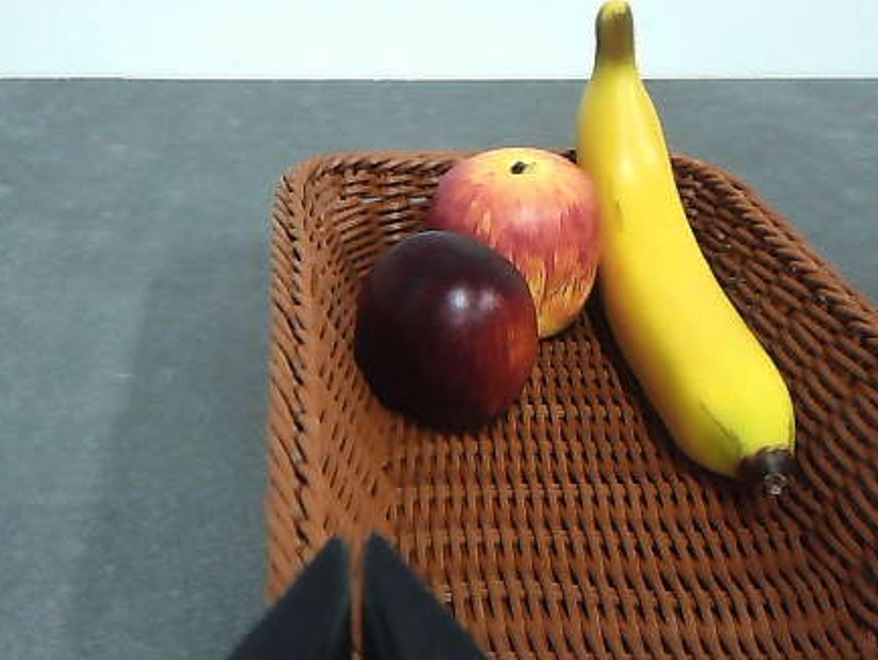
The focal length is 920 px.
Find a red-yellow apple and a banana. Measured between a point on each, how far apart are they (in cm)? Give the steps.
Red-yellow apple: at (518, 225), depth ≈ 33.5 cm
Banana: at (672, 290), depth ≈ 33.0 cm
Difference in the image plane ≈ 5.9 cm
Depth difference = 33.5 - 33.0 = 0.5 cm
Distance = sqrt(difference in the image plane^2 + depth difference^2) = sqrt(5.9^2 + 0.5^2) = 5.9 cm
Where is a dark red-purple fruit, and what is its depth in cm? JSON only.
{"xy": [446, 324], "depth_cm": 29.4}
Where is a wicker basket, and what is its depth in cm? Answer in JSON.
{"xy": [587, 563], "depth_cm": 27.5}
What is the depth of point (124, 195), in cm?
50.7
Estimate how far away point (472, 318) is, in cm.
29.4
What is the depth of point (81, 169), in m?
0.54
